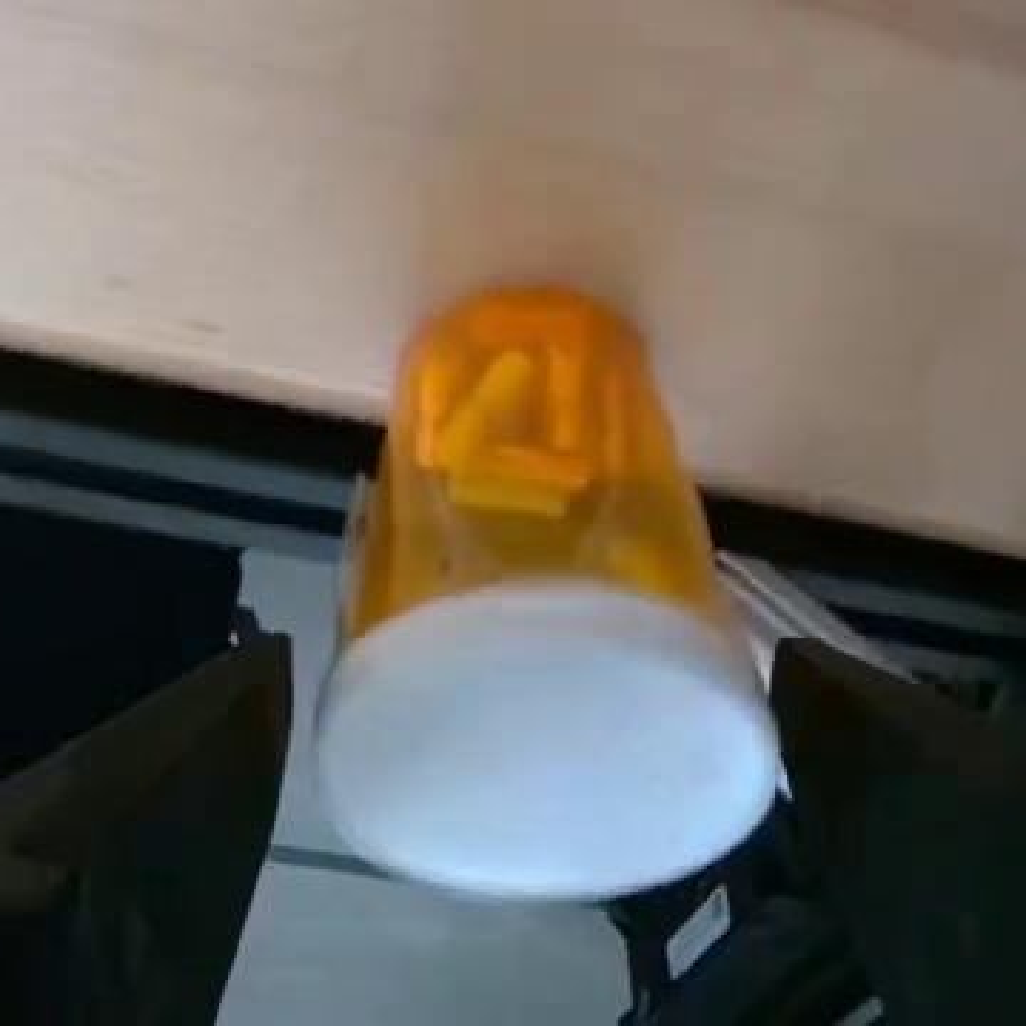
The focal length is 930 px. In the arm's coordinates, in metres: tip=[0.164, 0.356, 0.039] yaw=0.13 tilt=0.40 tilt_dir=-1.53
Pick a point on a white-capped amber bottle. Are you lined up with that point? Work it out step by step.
White-capped amber bottle: at (548, 745)
Going straight down, the gripper lands at: (543, 667)
Gap right in the image ~ 0.000 m
Gap up in the image ~ 0.006 m (as if seen from straight overhead; perspective puts the point's pixel below the landing spot)
Image right, in the arm's axes = (cos(yaw), sin(yaw)) = (cos(0.13), sin(0.13)) = (0.992, 0.130)
Image up, in the arm's axes = (-sin(yaw), cos(yaw)) = (-0.130, 0.992)
Move = gap right * image right + gap up * image up = 0.000 * (0.992, 0.130) + 0.006 * (-0.130, 0.992) = (-0.001, 0.006) m
Target = tip + move = (0.164, 0.356) + (-0.001, 0.006) = (0.163, 0.362) m
Distance to move = sqrt((-0.001)**2 + 0.006**2) = 0.006 m
Lined up (within 0.02 m)? 0.006 < 0.02, so yes
